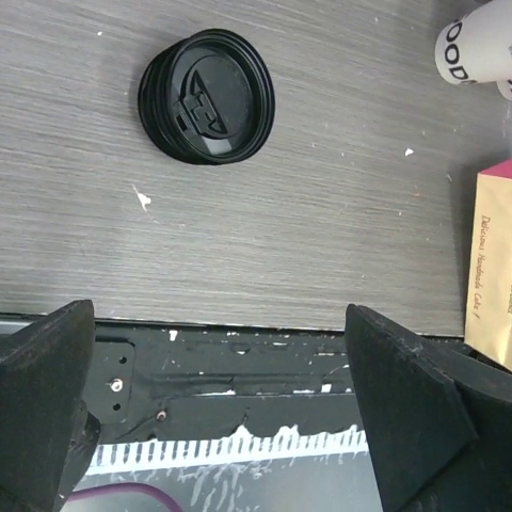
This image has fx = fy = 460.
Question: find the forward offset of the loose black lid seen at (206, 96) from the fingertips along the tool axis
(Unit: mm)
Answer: 217

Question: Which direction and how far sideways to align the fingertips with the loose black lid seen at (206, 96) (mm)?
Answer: left by 12

